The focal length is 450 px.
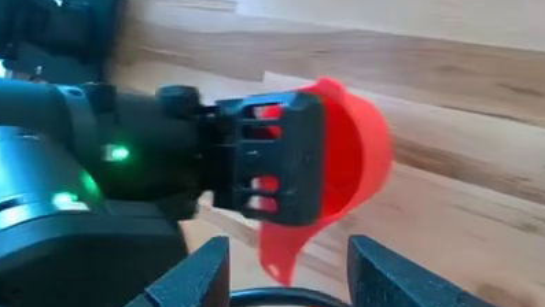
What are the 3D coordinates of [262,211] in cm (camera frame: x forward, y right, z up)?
(18.3, -0.4, -2.4)

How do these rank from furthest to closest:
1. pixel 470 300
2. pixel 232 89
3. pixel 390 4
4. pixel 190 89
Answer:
pixel 232 89 > pixel 390 4 > pixel 190 89 > pixel 470 300

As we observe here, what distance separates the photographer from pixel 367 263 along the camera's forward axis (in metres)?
0.09

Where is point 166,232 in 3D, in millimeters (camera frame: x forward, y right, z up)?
(127, -31, -23)

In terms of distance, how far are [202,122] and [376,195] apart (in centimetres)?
15.9

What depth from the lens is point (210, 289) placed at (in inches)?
2.94

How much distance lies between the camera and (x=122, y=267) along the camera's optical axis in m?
0.12

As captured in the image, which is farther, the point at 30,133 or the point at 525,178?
the point at 525,178

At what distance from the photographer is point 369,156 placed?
0.25 meters

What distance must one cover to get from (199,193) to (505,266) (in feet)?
0.65

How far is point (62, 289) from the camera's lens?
109 mm

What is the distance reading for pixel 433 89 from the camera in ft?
1.02

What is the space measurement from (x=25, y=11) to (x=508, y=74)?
0.42 m

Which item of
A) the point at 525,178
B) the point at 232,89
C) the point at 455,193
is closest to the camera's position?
the point at 525,178

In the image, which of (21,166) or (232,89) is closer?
(21,166)

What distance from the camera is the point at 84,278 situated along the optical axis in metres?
0.11

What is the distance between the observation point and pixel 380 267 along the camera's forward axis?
86 millimetres

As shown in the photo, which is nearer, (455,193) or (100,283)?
(100,283)

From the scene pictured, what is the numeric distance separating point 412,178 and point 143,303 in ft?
0.90

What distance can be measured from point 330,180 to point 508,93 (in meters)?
0.13

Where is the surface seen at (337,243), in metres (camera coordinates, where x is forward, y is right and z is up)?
(0.340, 0.049, -0.069)

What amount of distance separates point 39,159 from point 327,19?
281 millimetres

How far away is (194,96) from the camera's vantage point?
224 millimetres
